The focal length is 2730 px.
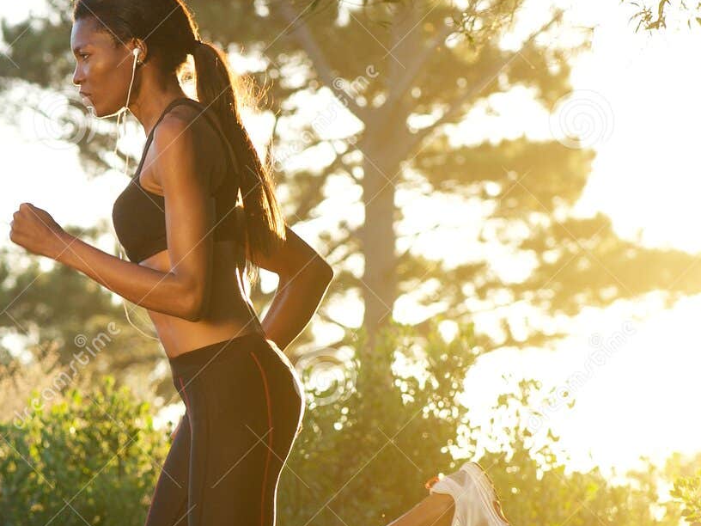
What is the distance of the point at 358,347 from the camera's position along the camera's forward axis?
17228mm

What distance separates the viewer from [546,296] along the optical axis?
3805cm

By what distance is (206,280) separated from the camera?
295 inches

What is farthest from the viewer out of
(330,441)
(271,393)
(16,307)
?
(16,307)

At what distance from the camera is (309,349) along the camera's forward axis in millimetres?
35168

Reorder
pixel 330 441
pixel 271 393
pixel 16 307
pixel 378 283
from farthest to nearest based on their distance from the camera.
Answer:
pixel 16 307 > pixel 378 283 > pixel 330 441 > pixel 271 393

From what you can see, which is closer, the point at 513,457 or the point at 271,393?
the point at 271,393

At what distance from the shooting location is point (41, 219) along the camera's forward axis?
24.0 ft

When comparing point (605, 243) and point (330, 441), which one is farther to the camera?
point (605, 243)

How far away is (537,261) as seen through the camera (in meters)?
38.3

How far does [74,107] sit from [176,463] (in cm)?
2777

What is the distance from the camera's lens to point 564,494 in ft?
54.4

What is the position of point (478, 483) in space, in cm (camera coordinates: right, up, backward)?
(40, -69, -850)

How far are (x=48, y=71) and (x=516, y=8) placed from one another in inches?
976

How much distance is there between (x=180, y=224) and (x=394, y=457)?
29.3ft

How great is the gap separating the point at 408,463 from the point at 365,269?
16544 millimetres

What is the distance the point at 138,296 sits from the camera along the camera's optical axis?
7.32m

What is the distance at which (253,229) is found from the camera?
848 cm

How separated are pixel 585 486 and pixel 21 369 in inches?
320

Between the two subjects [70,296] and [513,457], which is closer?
[513,457]

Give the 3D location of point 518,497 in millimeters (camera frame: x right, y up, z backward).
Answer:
(990, -1381, -16081)

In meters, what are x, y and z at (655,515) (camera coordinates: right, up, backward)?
(1.87, -1.55, -16.73)

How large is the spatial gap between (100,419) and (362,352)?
8.12 feet
